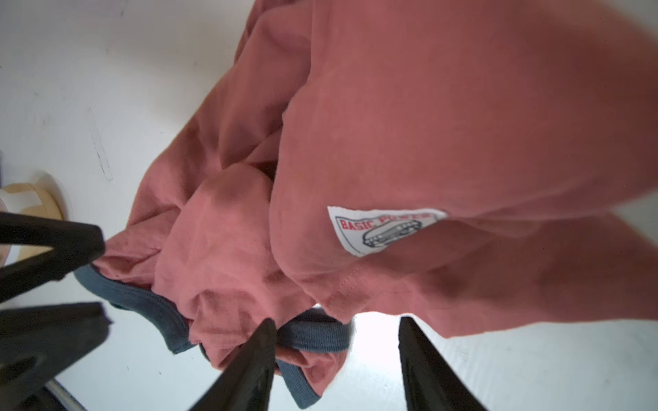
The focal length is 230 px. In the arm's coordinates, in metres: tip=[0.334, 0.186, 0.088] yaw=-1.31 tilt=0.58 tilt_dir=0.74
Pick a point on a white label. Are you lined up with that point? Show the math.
White label: pixel (366, 228)
Spot straight below the gripper: (354, 294)
Gap right in the image ≈ 0.015 m
Gap up in the image ≈ 0.041 m
Image right, in the arm's axes = (cos(yaw), sin(yaw)) = (cos(-1.31), sin(-1.31)) = (0.258, -0.966)
Image up, in the arm's axes = (-sin(yaw), cos(yaw)) = (0.966, 0.258)
Move = gap right × image right + gap up × image up = 0.015 × (0.258, -0.966) + 0.041 × (0.966, 0.258) = (0.043, -0.004) m
Target = tip + move = (0.334, 0.186) + (0.043, -0.004) = (0.377, 0.182) m
Distance to move = √(0.043² + (-0.004)²) = 0.043 m
Lined up (within 0.02 m)? 0.043 ≥ 0.02, so no
